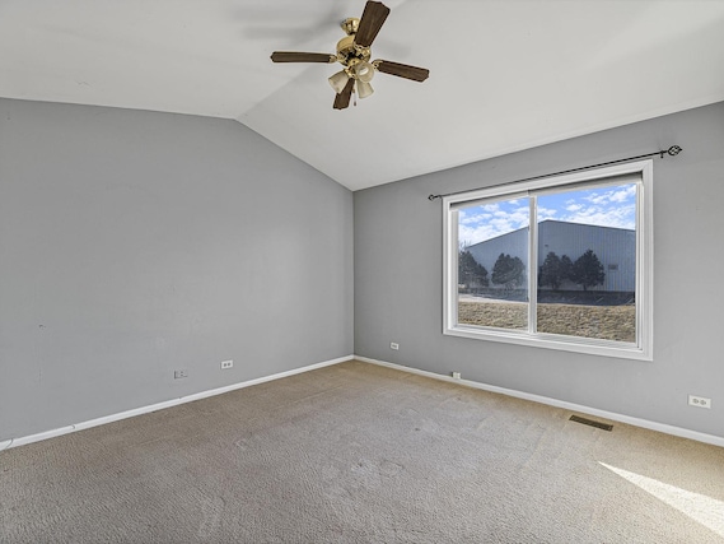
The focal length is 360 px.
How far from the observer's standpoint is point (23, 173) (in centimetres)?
282

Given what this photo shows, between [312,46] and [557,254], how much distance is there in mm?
2864

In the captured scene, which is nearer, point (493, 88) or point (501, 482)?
point (501, 482)

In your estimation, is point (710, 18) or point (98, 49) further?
point (98, 49)

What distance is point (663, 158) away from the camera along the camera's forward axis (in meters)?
2.75

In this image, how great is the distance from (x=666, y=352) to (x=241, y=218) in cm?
416

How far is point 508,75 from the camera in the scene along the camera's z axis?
2.68m

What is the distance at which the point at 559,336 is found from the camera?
3439 millimetres

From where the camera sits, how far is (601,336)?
10.5 feet

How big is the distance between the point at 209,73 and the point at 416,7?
169 cm

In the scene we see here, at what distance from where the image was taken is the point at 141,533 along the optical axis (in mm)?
1815

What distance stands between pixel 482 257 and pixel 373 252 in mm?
1537

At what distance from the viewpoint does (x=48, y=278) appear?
2921 millimetres

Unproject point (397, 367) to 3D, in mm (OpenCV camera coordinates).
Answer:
(474, 1255, 4689)

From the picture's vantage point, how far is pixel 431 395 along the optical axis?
145 inches

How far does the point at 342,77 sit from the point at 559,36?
1.43 metres

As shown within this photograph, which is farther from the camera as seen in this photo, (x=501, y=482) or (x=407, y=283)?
(x=407, y=283)

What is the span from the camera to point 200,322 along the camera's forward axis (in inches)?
148

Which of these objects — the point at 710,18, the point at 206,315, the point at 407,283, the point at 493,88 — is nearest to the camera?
the point at 710,18

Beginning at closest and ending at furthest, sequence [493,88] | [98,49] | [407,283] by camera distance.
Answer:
[98,49] < [493,88] < [407,283]

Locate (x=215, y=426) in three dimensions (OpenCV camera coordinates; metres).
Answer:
(-1.23, 1.30, 3.05)

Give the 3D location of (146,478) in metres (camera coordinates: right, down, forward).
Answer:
(-1.35, 1.30, 2.29)

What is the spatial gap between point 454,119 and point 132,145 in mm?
2972
